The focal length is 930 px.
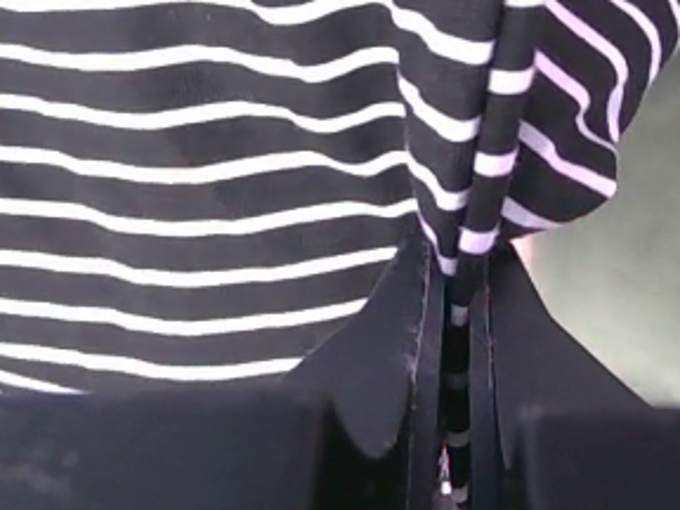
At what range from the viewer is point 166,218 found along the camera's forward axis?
198mm

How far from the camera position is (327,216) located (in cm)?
18.1

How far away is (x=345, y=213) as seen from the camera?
179 millimetres

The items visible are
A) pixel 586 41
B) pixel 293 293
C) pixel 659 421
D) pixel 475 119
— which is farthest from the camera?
pixel 293 293

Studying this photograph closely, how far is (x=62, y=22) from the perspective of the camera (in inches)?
7.29

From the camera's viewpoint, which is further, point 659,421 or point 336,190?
point 336,190

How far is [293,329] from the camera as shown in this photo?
0.20 m

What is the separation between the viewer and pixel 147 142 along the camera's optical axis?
19.1 cm

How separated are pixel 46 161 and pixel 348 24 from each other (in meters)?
0.08

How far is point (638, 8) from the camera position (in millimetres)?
156

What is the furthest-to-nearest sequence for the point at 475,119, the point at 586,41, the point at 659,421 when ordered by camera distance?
the point at 586,41 > the point at 475,119 > the point at 659,421

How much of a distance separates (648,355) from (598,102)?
13.3cm

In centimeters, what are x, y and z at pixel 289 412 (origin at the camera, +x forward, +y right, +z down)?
(4.3, -0.2, 0.7)

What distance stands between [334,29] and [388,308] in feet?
0.21

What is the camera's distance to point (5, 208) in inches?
8.36

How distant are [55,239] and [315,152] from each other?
0.228ft

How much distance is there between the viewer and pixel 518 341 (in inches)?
3.83

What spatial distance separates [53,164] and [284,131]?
56 millimetres

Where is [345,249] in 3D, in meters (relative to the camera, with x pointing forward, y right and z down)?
(0.183, 0.001, -0.001)

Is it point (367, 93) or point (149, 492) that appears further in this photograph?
point (367, 93)

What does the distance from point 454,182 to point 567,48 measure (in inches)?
1.59

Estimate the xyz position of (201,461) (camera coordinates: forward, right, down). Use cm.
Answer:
(3.9, -0.5, 0.8)

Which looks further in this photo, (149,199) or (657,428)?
(149,199)
